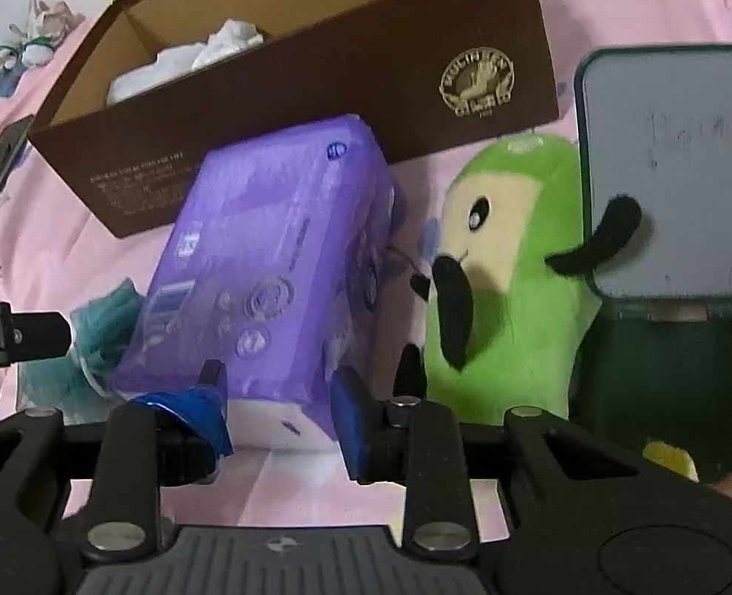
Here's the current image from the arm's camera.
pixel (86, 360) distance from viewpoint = 26 cm.
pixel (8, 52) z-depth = 72 cm.
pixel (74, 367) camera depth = 26 cm.
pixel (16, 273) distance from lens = 43 cm.
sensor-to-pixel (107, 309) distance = 27 cm.
